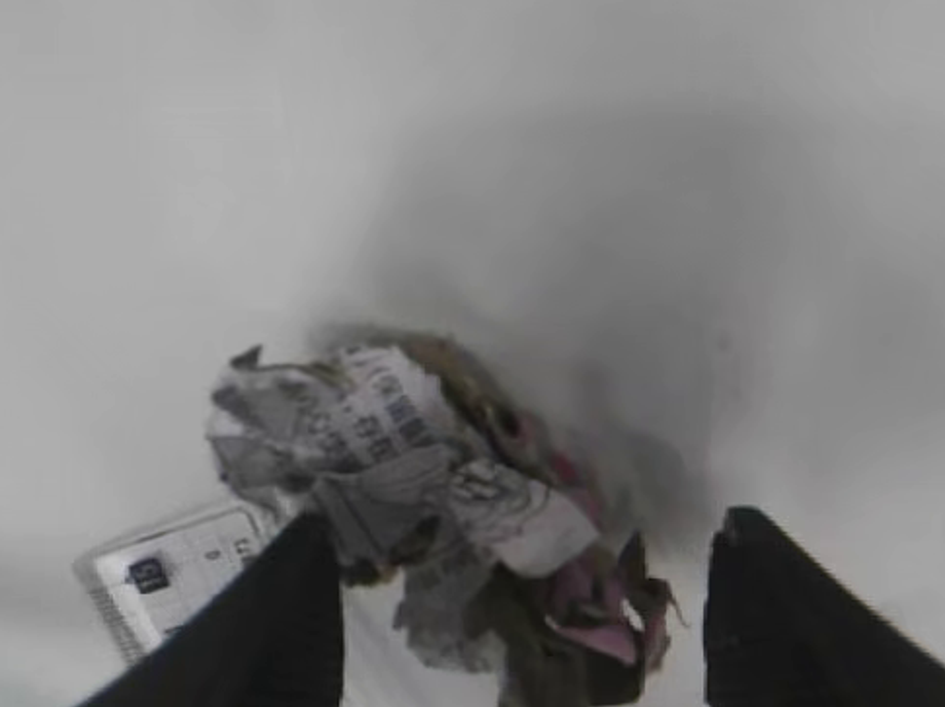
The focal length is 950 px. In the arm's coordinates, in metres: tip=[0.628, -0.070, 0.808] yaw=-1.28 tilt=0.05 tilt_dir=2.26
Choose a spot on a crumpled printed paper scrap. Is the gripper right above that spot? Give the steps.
Crumpled printed paper scrap: pixel (437, 515)
Going straight down, the gripper lands at: (518, 538)
Gap right in the image ≈ -0.010 m
Gap up in the image ≈ 0.002 m
Image right, in the arm's axes = (cos(yaw), sin(yaw)) = (cos(-1.28), sin(-1.28)) = (0.287, -0.958)
Image up, in the arm's axes = (-sin(yaw), cos(yaw)) = (0.958, 0.287)
Move = gap right × image right + gap up × image up = -0.010 × (0.287, -0.958) + 0.002 × (0.958, 0.287) = (-0.001, 0.010) m
Goal = tip + move = (0.628, -0.070) + (-0.001, 0.010) = (0.627, -0.060) m
Length of the move = √((-0.001)² + 0.010²) = 0.010 m
Lined up (within 0.02 m)? 0.010 < 0.02, so yes
